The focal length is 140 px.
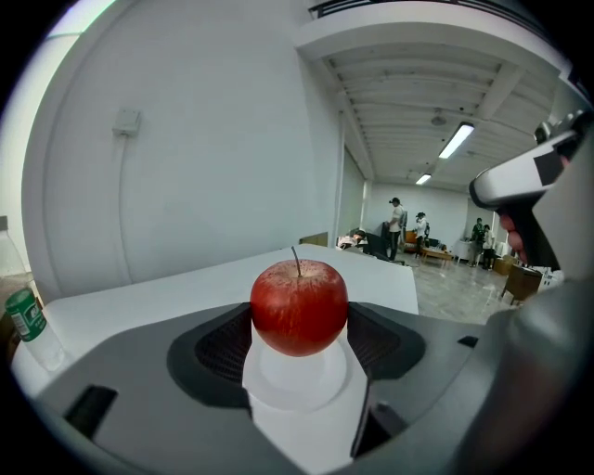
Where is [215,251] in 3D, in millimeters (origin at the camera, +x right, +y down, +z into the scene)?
(-373, 68, 571)

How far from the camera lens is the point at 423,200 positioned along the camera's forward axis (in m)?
4.115

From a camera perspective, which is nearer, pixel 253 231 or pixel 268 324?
pixel 268 324

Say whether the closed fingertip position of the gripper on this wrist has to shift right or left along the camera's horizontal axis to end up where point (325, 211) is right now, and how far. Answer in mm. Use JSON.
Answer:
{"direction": "right", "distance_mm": 288}

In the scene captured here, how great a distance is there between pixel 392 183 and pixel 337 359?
6.005 metres

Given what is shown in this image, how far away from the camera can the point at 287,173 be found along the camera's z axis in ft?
2.909

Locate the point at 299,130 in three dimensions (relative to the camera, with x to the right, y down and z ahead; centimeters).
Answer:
(0.1, -79.7, 89.9)

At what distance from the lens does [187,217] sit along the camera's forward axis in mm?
448

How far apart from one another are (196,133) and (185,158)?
111mm

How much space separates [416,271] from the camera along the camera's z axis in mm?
2929

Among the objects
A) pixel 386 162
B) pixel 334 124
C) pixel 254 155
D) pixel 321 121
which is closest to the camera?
pixel 254 155

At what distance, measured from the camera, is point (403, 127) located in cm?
171.3

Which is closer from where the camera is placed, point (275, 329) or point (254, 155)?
point (275, 329)

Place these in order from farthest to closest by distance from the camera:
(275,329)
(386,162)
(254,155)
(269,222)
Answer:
(386,162) → (269,222) → (254,155) → (275,329)

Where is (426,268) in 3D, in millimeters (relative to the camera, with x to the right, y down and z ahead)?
(3558, 893, 3074)

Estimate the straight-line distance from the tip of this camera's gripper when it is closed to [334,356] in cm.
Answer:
14.5

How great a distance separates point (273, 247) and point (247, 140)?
0.633 m

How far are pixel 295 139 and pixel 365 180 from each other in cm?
459.7

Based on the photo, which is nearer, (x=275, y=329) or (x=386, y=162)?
(x=275, y=329)

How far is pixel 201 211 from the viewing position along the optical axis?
0.491 metres

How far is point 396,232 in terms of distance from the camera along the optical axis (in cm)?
346.6

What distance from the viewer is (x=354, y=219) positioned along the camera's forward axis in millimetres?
3963

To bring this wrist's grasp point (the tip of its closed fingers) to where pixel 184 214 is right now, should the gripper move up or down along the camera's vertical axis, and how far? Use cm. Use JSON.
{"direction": "up", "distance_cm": 13.6}

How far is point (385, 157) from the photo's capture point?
3103mm

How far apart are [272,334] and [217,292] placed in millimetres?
318

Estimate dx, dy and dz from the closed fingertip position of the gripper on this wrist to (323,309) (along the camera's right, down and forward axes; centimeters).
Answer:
(0.6, -1.3, -3.7)

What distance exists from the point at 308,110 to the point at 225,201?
1049 millimetres
